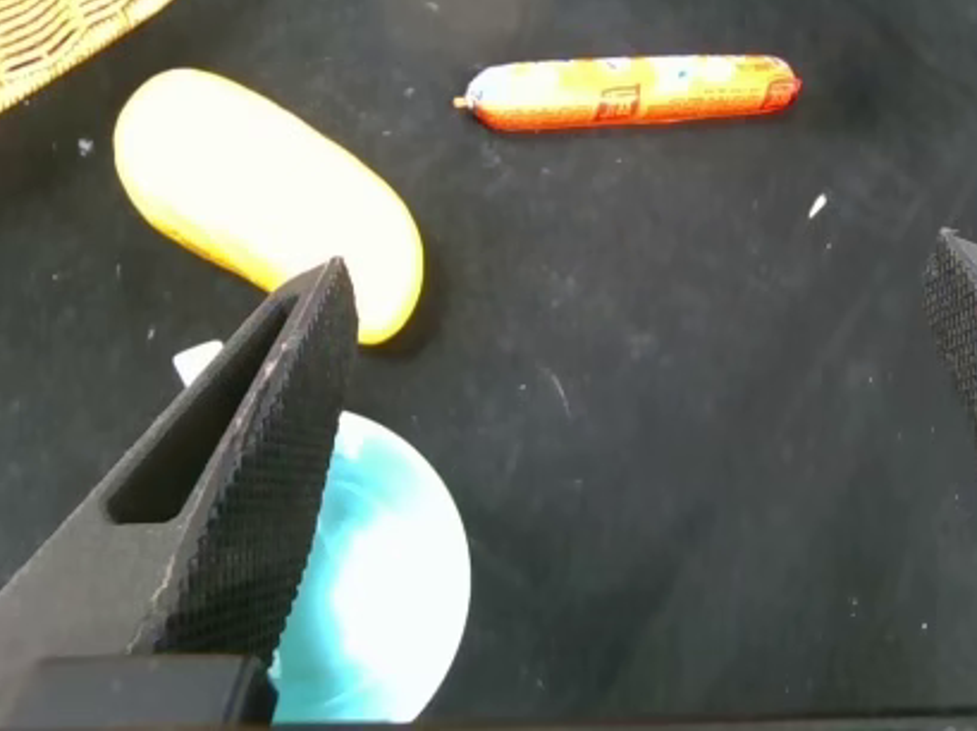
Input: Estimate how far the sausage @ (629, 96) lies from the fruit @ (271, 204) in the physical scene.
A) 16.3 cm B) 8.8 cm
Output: A)
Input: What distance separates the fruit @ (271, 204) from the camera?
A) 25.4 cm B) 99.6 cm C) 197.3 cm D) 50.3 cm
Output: A)
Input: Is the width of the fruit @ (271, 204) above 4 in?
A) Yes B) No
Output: B)
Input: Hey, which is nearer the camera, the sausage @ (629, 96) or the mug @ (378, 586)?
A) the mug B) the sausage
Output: A)
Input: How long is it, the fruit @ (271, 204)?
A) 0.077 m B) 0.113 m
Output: B)
